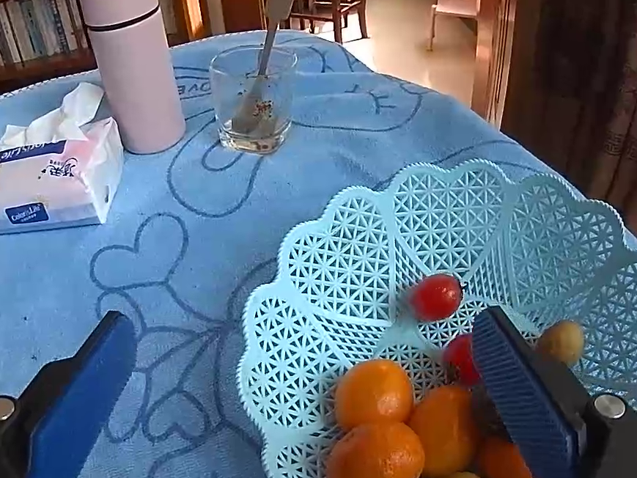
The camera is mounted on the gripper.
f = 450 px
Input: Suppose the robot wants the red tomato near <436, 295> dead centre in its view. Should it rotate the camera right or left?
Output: Right
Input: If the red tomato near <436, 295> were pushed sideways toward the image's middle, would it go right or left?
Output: Left
